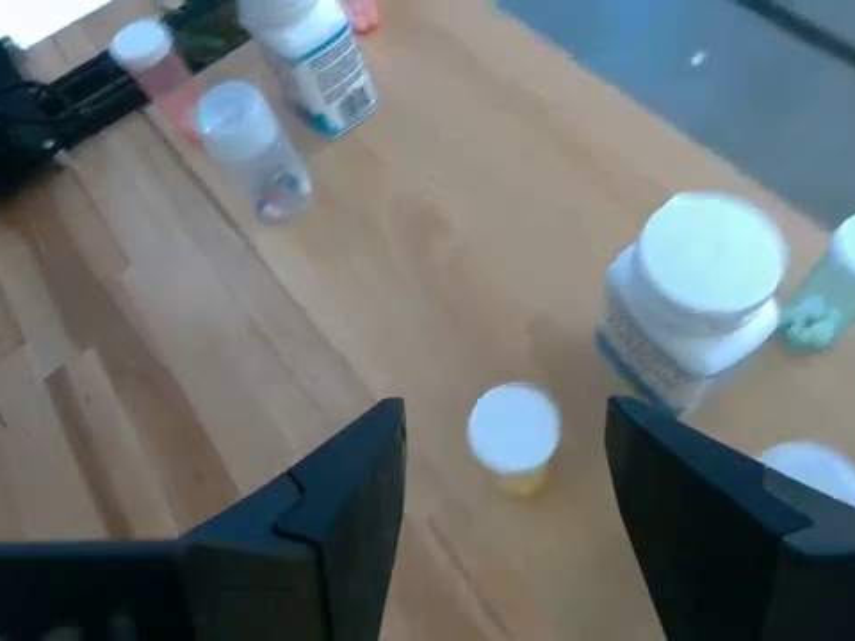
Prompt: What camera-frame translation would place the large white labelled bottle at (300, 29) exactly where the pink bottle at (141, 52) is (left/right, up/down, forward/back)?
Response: 0.079 m left / 0.003 m down / 0.014 m forward

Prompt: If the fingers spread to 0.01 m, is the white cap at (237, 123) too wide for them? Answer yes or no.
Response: yes

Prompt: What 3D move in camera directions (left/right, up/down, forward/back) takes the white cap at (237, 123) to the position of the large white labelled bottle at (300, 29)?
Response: 0.026 m right / 0.044 m up / 0.005 m forward

